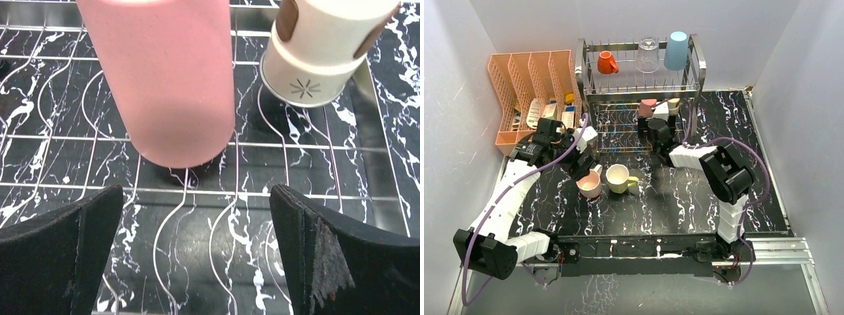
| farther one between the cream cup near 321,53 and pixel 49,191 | pixel 49,191 |
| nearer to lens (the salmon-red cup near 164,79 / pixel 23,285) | pixel 23,285 |
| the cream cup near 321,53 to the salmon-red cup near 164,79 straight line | 11.0 cm |
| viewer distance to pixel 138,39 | 10.9 cm |
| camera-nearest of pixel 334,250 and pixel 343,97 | pixel 334,250 |
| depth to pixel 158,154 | 18.9 cm |
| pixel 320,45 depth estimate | 16.6 cm |
